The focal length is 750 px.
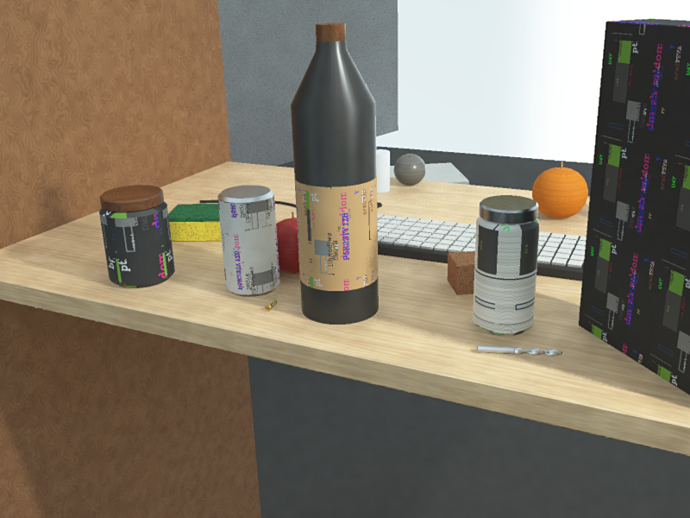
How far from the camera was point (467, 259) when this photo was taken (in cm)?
88.6

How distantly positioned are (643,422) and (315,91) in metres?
0.429

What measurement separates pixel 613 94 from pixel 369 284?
0.311 meters

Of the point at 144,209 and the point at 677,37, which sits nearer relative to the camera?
the point at 677,37

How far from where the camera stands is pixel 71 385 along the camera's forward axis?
124.5cm

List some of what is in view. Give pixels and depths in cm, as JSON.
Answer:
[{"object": "cylinder", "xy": [383, 170], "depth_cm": 128.9}, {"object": "can", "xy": [249, 240], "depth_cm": 86.6}, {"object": "jar", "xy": [136, 236], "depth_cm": 90.1}]

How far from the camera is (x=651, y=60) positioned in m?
0.643

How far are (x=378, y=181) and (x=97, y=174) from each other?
0.470 m

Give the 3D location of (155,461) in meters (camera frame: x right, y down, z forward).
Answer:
(-0.373, 0.399, 1.476)

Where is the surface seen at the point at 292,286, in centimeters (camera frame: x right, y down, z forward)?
(-6.4, 3.3, 92.2)

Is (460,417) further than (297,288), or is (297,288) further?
(460,417)

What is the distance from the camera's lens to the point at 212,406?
1629 millimetres

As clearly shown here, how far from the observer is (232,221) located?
33.87 inches

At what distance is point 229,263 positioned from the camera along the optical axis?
88.5 centimetres

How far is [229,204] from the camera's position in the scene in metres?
0.854

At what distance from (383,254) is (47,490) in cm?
69.9

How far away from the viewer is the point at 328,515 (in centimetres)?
193.3

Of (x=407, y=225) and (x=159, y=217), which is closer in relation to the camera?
(x=159, y=217)
